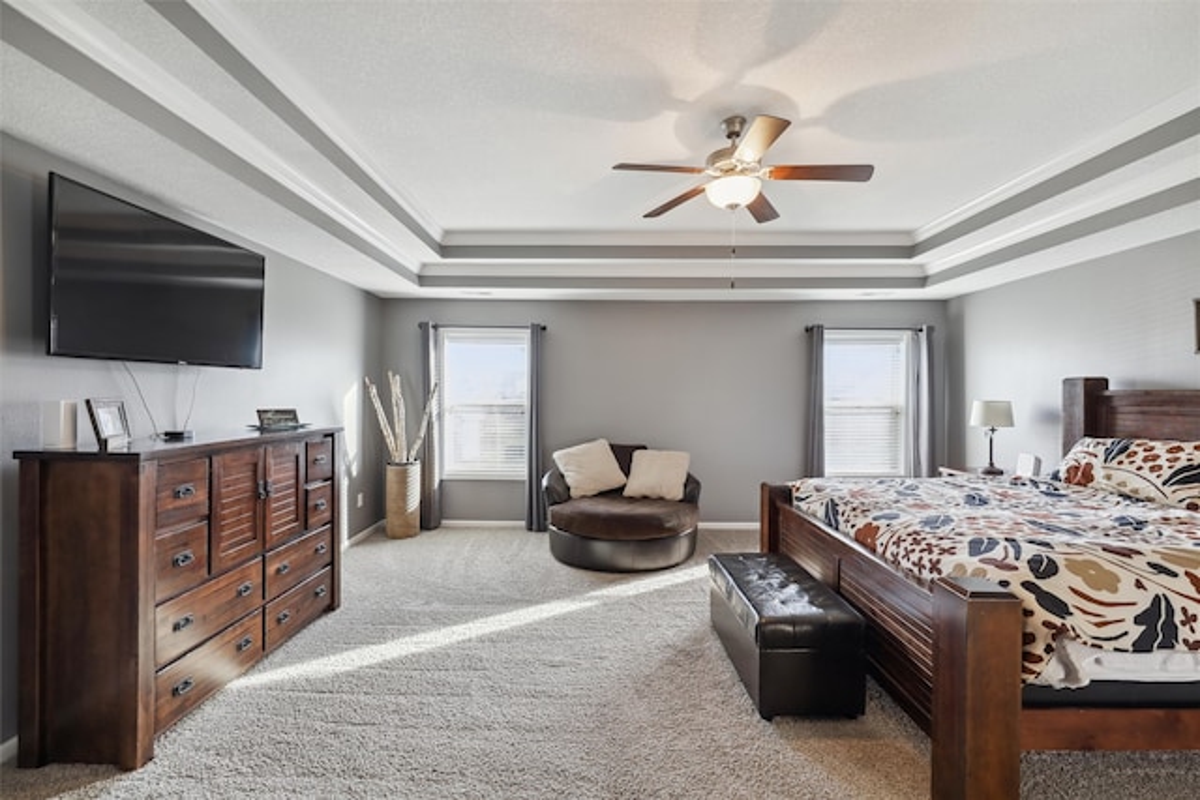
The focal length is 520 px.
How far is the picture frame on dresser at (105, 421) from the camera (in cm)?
208.4
